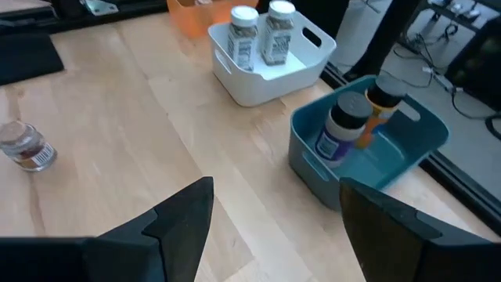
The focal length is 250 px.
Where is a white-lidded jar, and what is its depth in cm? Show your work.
Pixel: (243, 37)
Endpoints: (229, 36), (257, 39)
Apparent span = √((257 - 229)² + (39 - 36)²) = 28 px
True span ≈ 4.8 cm
Depth = focal length × true span / apparent span = 250 × 4.8 / 28 = 42.9 cm
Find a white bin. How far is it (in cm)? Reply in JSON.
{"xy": [254, 87], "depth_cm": 39.6}
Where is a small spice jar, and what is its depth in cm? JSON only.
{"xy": [25, 147], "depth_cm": 29.2}
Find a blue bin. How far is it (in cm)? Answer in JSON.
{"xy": [409, 137], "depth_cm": 39.2}
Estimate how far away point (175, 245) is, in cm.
6.8
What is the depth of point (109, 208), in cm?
30.9
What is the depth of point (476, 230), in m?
0.34
